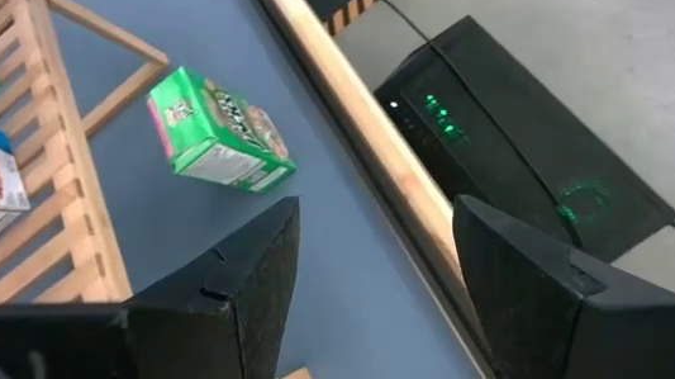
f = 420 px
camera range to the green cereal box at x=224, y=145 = 0.30 meters.
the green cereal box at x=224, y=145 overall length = 0.13 meters.
